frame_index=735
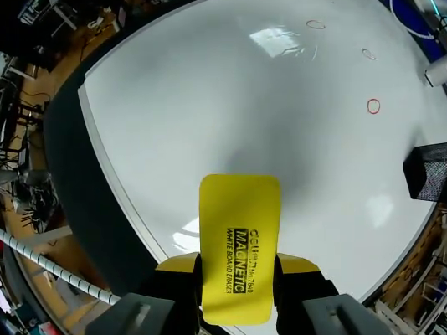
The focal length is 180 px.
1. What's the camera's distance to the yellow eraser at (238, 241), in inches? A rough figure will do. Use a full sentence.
In camera coordinates, the yellow eraser at (238, 241) has a depth of 4 in.
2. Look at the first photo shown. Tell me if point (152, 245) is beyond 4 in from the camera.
yes
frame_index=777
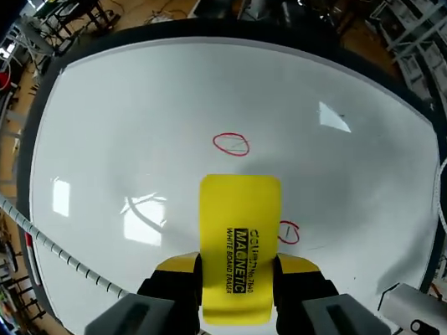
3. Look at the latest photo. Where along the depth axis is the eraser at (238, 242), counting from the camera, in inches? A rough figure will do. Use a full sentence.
The eraser at (238, 242) lies at roughly 4 in from the camera.
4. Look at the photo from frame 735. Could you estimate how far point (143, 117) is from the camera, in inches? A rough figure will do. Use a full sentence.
Seen from the camera, point (143, 117) lies at a depth of 8 in.
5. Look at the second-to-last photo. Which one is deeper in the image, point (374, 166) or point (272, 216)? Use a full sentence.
Of point (272, 216) and point (374, 166), the more remote from the camera is point (374, 166).
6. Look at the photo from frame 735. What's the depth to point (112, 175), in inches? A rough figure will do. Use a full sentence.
In camera coordinates, point (112, 175) has a depth of 7 in.
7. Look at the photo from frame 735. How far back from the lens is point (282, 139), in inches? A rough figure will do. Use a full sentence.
Along the camera's viewing axis, point (282, 139) is 7 in out.
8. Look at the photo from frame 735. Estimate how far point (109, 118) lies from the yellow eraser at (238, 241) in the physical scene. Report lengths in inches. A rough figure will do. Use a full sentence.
The segment joining the yellow eraser at (238, 241) and point (109, 118) has a length of 9 in.
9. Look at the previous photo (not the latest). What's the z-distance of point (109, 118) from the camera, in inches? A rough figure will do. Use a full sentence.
Relative to the camera, point (109, 118) sits at a depth of 8 in.
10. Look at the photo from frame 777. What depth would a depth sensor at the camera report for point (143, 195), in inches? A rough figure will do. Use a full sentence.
Point (143, 195) lies at roughly 7 in from the camera.
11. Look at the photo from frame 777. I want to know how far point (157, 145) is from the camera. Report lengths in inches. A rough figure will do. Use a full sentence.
The z-distance from the camera to point (157, 145) is 7 in.
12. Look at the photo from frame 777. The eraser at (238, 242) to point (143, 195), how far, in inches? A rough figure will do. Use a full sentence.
The 3D distance between the eraser at (238, 242) and point (143, 195) comes to 5 in.
